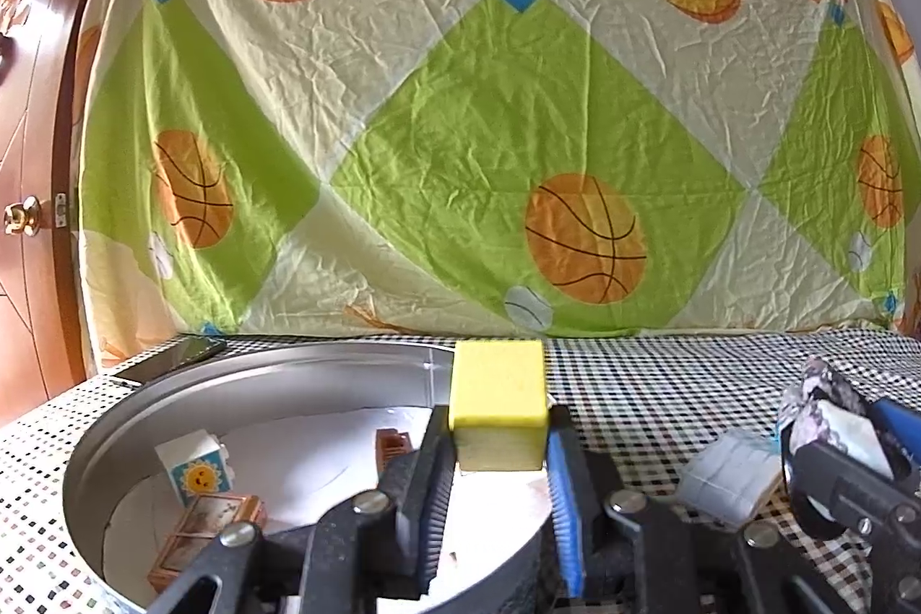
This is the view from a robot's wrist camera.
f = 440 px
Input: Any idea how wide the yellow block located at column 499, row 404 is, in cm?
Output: 2.5 cm
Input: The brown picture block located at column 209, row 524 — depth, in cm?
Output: 16.4 cm
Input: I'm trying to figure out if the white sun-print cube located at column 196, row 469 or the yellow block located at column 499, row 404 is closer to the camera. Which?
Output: The yellow block
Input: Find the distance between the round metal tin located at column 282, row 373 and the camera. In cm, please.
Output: 31.2 cm
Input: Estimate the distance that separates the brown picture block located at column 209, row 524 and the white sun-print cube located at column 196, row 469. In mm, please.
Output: 46 mm
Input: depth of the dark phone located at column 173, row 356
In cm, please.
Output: 42.6 cm
